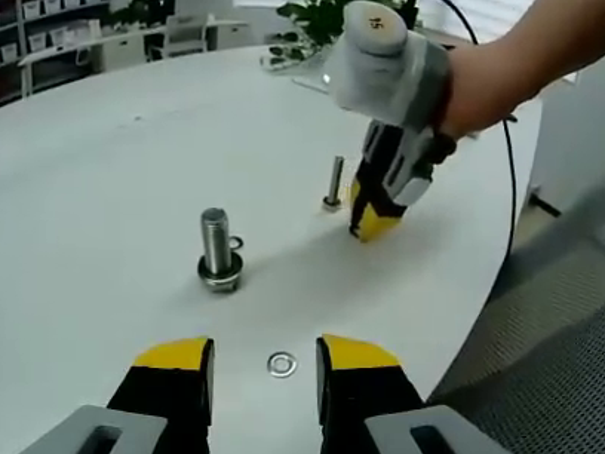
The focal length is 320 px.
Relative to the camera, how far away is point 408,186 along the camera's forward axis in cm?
23.0

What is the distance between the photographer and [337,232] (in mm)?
315

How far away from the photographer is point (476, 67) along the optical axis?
0.576 feet

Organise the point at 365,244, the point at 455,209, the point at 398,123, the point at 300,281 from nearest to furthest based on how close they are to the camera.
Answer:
the point at 398,123, the point at 300,281, the point at 365,244, the point at 455,209

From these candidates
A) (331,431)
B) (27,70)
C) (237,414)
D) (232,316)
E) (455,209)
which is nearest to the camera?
(331,431)

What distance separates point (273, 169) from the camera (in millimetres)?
397

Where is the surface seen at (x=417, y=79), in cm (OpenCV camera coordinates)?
(7.4, -8.9, 17.1)

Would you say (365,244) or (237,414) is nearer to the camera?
(237,414)

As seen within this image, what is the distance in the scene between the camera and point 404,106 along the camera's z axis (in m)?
0.184

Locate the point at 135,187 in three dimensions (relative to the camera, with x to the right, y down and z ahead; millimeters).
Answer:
(-200, -46, 340)

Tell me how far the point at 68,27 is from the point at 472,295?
6.121 metres

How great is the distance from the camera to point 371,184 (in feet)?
0.937

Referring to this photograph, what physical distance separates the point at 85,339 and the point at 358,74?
26.7cm

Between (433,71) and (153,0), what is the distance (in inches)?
166.43

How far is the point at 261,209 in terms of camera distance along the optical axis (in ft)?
1.086

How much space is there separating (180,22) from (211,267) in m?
3.322

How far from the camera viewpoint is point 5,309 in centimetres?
18.0

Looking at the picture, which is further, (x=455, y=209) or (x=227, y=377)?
(x=455, y=209)

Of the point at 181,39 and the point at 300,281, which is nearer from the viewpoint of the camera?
the point at 300,281

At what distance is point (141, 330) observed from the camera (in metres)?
0.205

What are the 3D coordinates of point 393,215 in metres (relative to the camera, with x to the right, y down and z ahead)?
(0.078, -0.009, 0.261)

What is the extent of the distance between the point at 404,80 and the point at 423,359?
0.196 meters

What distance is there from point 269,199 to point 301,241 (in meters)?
0.073
